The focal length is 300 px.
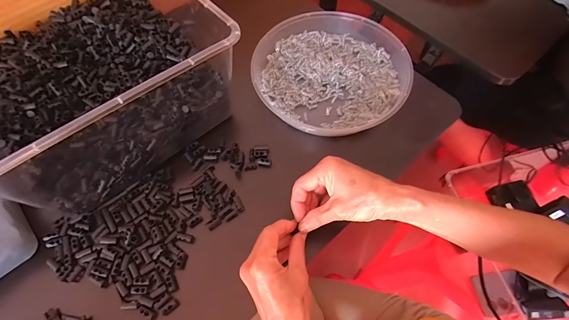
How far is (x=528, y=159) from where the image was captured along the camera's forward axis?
0.643 m

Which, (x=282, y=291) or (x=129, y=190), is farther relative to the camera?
(x=129, y=190)

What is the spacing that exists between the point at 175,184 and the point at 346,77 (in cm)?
30.0

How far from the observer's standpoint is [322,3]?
705mm

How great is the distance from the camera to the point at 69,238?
0.363m

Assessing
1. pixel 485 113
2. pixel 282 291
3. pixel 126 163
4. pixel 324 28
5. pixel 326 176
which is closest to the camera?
pixel 282 291

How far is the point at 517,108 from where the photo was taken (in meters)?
0.619

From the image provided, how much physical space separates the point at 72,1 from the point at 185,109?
0.835ft

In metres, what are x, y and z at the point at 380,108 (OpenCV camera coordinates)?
(0.141, -0.076, 0.445)

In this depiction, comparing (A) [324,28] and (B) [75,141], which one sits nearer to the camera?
(B) [75,141]

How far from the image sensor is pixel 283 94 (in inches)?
18.32

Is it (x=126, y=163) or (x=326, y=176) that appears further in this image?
(x=126, y=163)

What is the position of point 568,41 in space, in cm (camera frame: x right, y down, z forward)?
(53.5, -22.4, 57.3)

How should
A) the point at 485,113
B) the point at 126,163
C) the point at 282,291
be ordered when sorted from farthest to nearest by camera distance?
1. the point at 485,113
2. the point at 126,163
3. the point at 282,291

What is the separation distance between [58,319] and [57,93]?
10.77 inches

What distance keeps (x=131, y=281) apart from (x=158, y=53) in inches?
11.31

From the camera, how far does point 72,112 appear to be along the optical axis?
408mm

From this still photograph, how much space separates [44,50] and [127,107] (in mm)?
138

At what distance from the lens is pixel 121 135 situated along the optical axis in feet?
1.280

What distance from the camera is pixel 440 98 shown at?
0.462 m

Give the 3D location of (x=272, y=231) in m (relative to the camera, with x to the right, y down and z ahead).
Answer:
(-0.012, 0.073, 0.306)

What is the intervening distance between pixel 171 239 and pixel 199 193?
0.065 m

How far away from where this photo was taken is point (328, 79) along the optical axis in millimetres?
476
